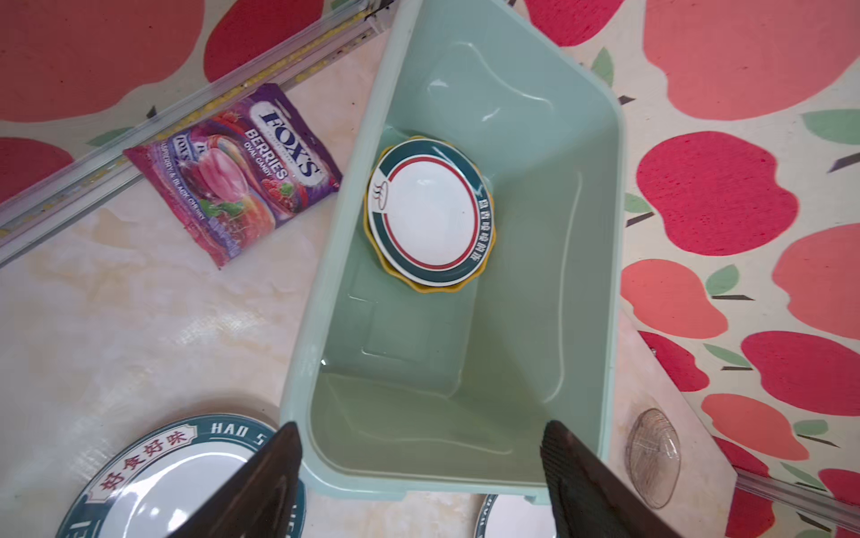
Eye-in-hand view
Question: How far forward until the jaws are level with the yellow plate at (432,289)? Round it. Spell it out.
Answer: ten inches

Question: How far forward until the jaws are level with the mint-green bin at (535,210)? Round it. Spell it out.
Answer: twelve inches

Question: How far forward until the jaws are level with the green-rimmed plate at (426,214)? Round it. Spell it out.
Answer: thirteen inches

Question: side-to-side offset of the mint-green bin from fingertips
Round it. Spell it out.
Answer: right by six inches

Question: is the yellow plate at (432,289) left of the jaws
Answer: nope

